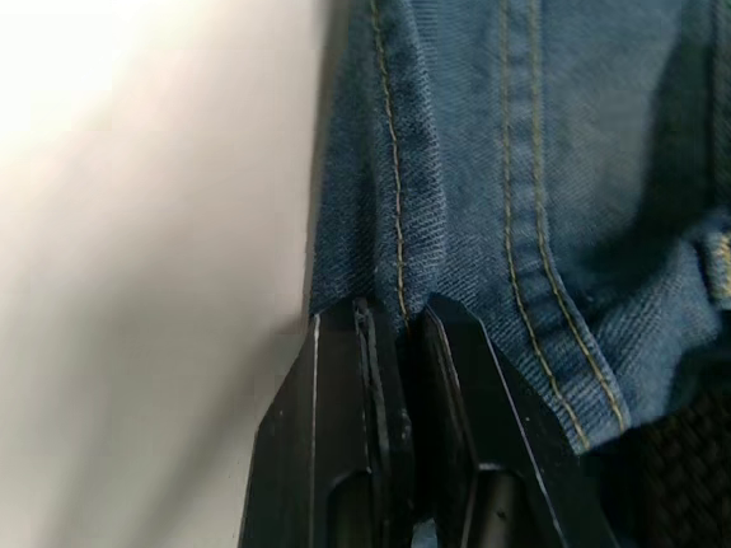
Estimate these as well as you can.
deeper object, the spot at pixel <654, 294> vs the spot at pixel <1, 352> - the spot at pixel <654, 294>
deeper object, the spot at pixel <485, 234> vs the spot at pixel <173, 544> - the spot at pixel <485, 234>
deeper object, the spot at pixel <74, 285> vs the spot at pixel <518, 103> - the spot at pixel <518, 103>
